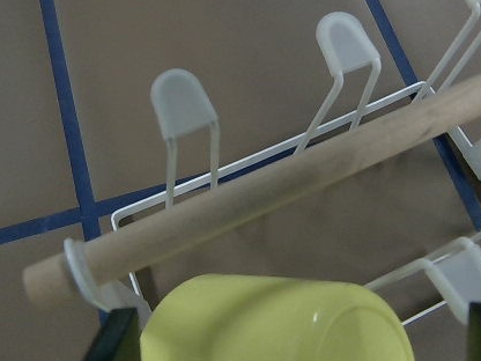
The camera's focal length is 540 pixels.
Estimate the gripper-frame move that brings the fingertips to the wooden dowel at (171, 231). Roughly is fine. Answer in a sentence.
Move the gripper 4 cm to the left, 3 cm up and 0 cm forward.

